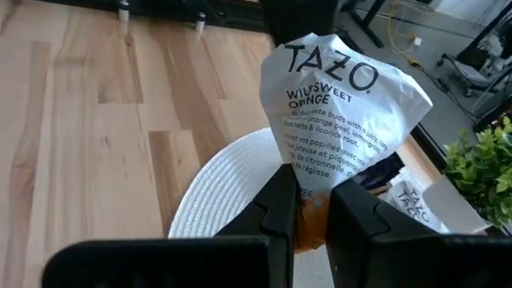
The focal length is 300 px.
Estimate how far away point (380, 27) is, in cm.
348.6
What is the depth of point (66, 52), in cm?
33.4
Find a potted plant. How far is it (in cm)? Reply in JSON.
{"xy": [507, 171], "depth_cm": 27.2}
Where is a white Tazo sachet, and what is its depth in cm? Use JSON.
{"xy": [346, 105], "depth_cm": 9.1}
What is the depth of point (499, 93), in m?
2.769
